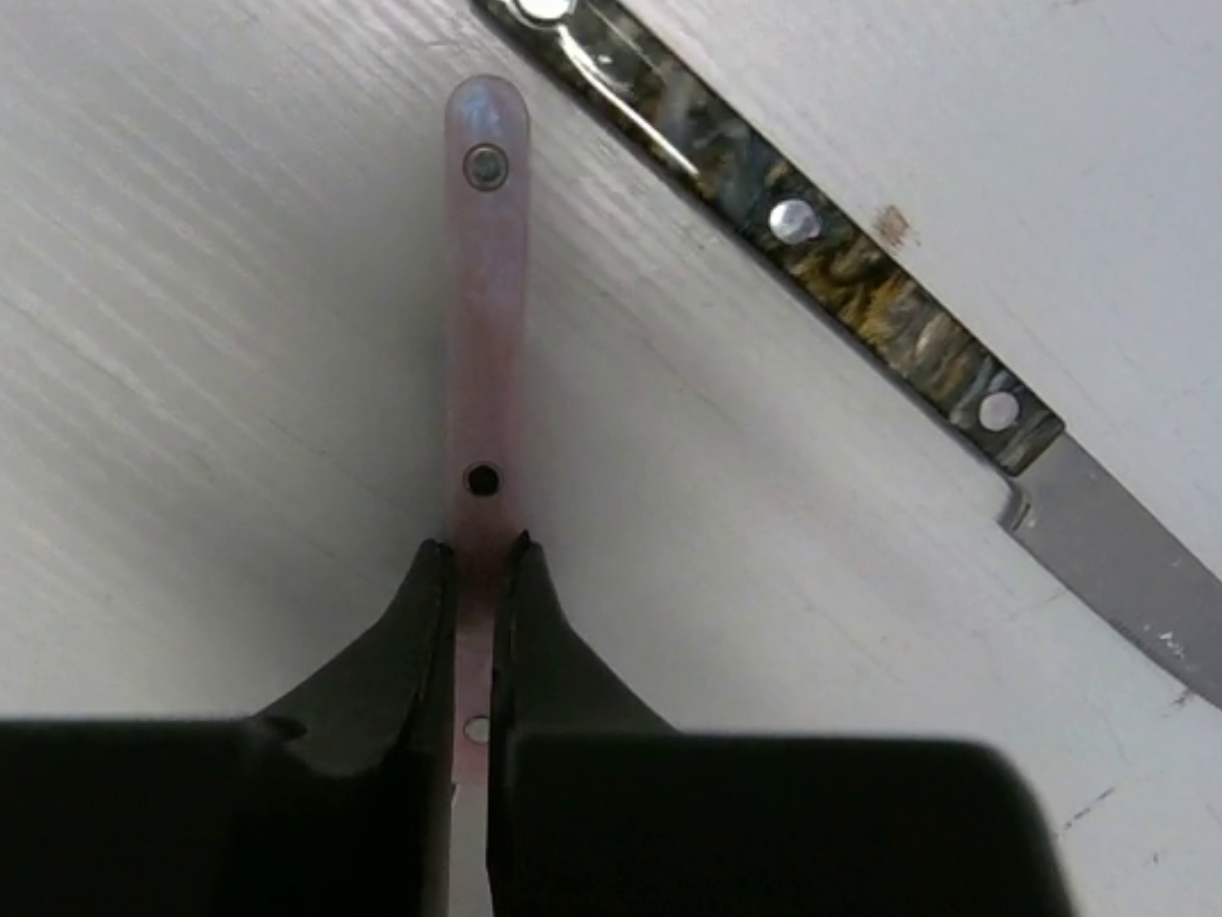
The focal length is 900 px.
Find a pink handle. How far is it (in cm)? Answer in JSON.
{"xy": [486, 122], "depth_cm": 11.6}
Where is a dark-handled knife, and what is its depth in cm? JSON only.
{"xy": [1074, 516], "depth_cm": 15.1}
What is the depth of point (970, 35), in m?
0.125
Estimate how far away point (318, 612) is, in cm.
15.0
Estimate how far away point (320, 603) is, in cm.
14.9
